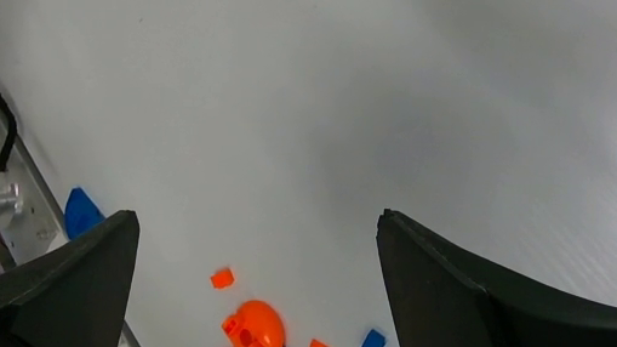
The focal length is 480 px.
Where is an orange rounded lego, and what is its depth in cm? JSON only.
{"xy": [255, 334], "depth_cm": 33.4}
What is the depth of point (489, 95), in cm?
25.2
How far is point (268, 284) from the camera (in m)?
0.342
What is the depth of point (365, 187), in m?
0.295
